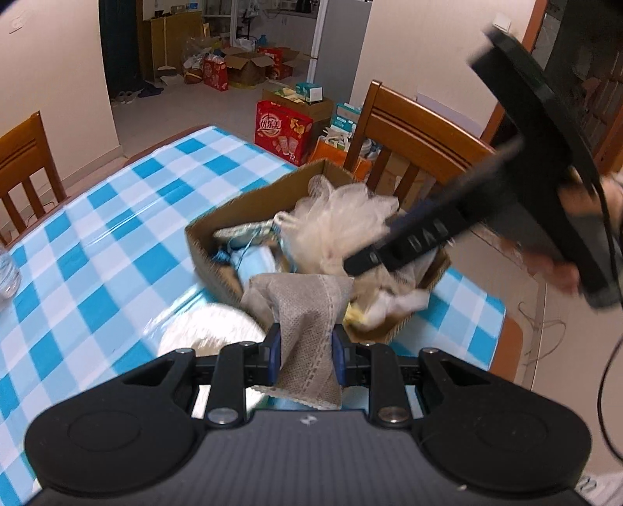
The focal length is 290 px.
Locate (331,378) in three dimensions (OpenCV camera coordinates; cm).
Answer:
(1.2, 5.9, 13.7)

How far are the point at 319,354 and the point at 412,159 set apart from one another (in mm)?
683

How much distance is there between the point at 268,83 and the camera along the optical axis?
287.7cm

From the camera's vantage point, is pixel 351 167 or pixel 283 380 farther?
pixel 351 167

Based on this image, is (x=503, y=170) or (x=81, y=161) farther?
(x=81, y=161)

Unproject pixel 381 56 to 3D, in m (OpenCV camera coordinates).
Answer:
(0.439, -1.240, 1.395)

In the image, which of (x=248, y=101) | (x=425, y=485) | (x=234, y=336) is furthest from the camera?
(x=248, y=101)

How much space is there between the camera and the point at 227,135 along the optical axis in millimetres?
614

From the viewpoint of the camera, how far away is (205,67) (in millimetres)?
2585

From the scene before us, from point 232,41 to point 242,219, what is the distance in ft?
12.268

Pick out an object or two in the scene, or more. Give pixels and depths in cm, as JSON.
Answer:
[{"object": "grey cloth", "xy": [308, 311], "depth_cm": 14.7}]

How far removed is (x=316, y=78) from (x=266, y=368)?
2.411 m

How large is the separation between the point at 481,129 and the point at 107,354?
1.832 meters

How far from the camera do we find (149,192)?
1.532ft

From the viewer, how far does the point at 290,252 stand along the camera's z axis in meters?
0.342

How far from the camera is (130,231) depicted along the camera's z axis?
40.9 cm

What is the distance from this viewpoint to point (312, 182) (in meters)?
0.340

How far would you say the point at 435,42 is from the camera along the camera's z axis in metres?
1.144
